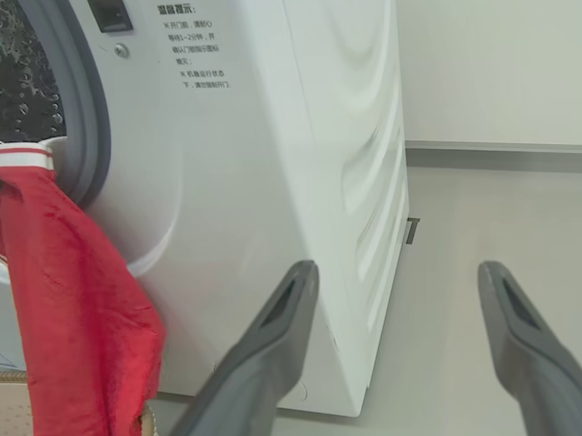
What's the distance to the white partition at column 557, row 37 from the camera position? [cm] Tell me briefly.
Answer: About 67.3 centimeters from the camera.
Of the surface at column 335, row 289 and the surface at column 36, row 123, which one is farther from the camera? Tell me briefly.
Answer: It would be the surface at column 36, row 123.
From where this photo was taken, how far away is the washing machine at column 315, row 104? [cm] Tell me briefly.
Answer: Estimated at 32.6 centimeters.
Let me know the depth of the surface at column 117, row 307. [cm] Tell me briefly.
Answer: Around 38.8 centimeters.
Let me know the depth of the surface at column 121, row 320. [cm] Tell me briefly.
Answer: I'd estimate 39.2 centimeters.
